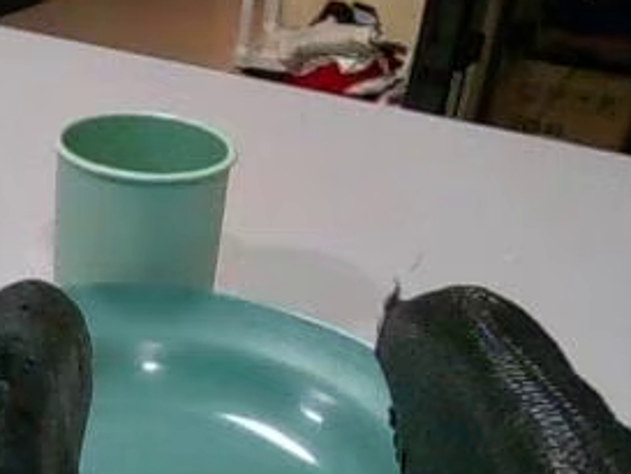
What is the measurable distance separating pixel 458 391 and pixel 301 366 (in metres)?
0.31

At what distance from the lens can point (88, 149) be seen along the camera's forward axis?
0.44 meters

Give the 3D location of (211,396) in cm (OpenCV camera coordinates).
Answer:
(-4.2, 6.4, 37.4)

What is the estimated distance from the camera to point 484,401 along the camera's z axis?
0.08 meters

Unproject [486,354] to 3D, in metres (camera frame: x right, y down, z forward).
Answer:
(0.014, 0.010, 0.081)

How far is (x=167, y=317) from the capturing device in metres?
0.39

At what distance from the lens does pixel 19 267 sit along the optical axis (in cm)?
46.1

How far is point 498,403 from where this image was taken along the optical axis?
7.5cm

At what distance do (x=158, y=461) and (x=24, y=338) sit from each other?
0.907 ft

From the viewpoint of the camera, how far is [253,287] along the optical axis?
1.590 feet

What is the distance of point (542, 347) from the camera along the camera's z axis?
8.0cm

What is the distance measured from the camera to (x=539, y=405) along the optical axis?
0.07 meters

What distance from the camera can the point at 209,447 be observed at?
34.9 cm

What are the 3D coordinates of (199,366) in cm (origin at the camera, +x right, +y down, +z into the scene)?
(-4.8, 5.3, 38.2)
